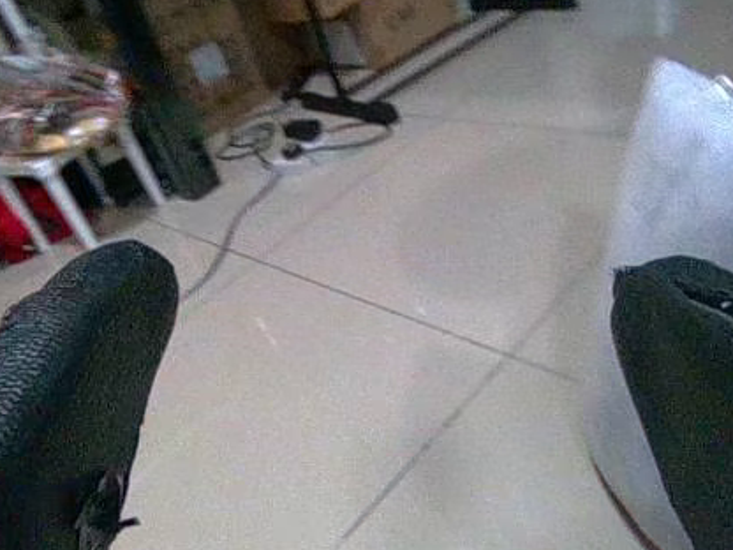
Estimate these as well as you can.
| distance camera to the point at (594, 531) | 74.0 cm |
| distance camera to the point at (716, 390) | 7.9 cm |
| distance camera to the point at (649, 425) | 9.9 cm |
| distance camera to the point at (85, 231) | 152.6 cm |
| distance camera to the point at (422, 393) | 94.9 cm |
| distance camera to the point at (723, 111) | 55.0 cm |
